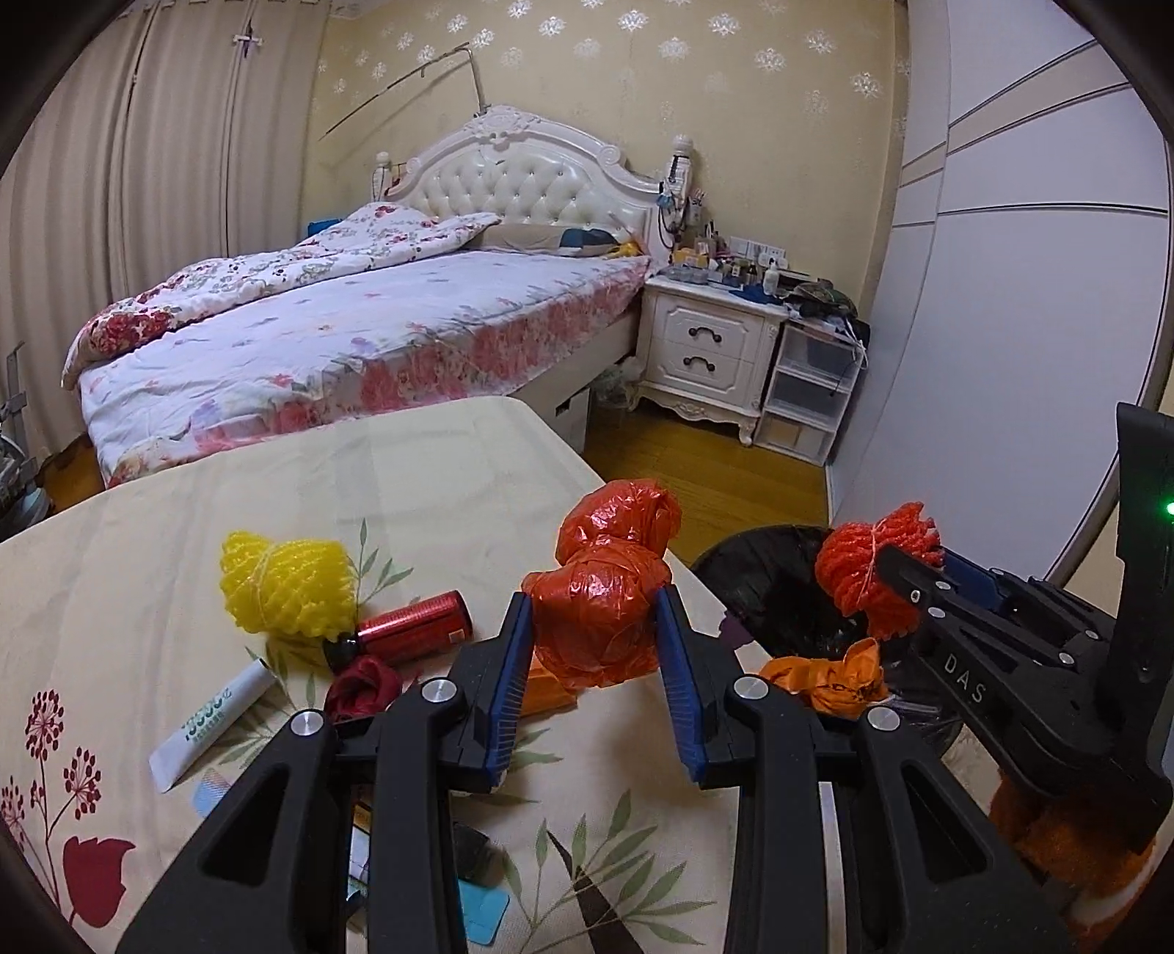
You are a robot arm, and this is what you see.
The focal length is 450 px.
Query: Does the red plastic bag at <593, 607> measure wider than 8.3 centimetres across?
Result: Nope.
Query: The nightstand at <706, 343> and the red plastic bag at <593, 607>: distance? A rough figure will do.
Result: 162 centimetres.
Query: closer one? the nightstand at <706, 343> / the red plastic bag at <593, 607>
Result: The red plastic bag.
